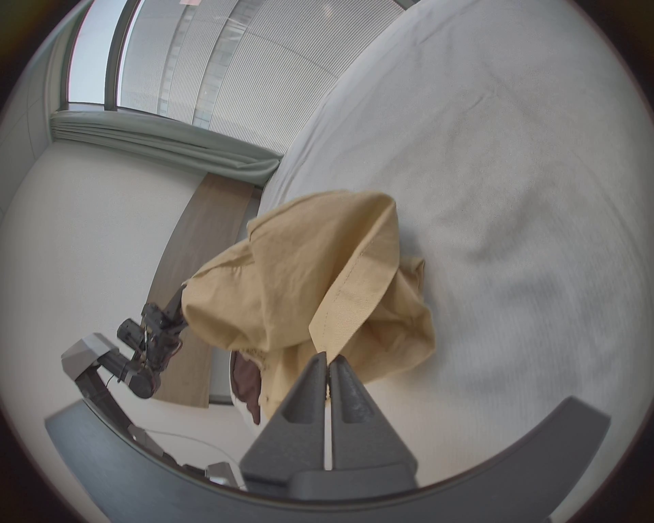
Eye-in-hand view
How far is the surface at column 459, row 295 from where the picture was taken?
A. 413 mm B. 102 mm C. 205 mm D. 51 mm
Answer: B.
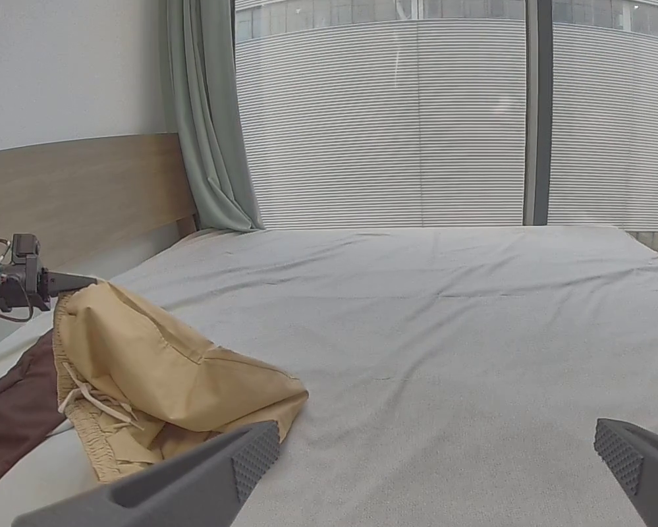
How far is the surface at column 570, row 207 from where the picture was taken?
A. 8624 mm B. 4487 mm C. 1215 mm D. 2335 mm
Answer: C.
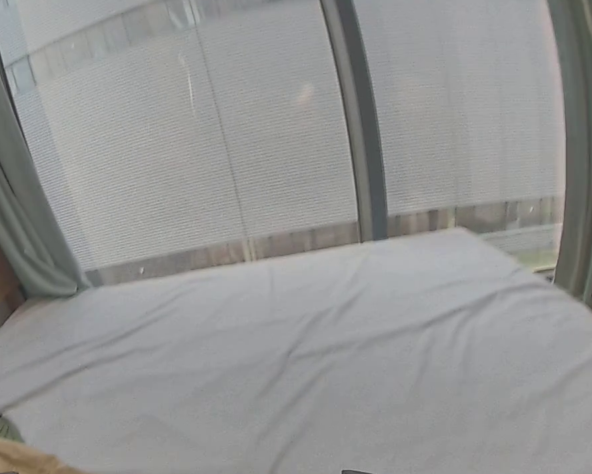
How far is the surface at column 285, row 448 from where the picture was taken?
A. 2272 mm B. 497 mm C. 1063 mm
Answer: B.
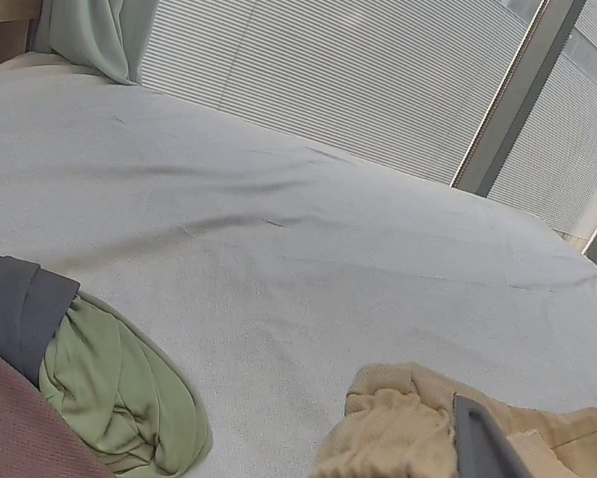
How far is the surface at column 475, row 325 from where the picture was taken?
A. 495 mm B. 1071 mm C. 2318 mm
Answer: A.
